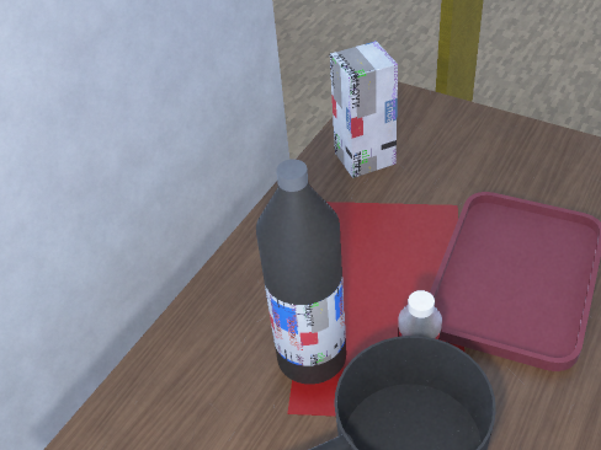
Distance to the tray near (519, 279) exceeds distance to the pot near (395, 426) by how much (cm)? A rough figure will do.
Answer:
approx. 14 cm
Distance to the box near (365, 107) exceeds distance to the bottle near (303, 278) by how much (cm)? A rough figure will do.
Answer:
approx. 32 cm
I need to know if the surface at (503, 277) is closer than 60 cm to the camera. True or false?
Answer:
false
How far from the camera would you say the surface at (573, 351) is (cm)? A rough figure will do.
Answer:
approx. 93 cm
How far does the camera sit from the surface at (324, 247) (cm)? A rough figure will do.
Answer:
approx. 77 cm
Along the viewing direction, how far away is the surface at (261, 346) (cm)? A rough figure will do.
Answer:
approx. 98 cm
